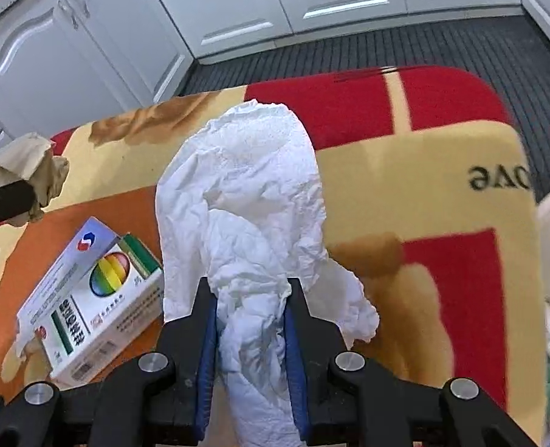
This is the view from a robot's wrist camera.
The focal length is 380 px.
The white tissue at (248, 227) lies at a distance from pixel (267, 177) of about 2.1 cm.
From the lens, the white tissue at (248, 227) is about 11.9 cm away.
Along the camera's viewing axis, pixel (475, 24) is 108.8 cm out.
The nearer to the camera, of pixel (358, 236) and pixel (267, 177), is pixel (267, 177).
Relative to the camera, pixel (459, 50) sits at a depth of 104.3 cm.
Of pixel (340, 241) and pixel (204, 339), the lower depth value goes to pixel (204, 339).
The camera is separated from pixel (453, 171) by 21.3 cm.
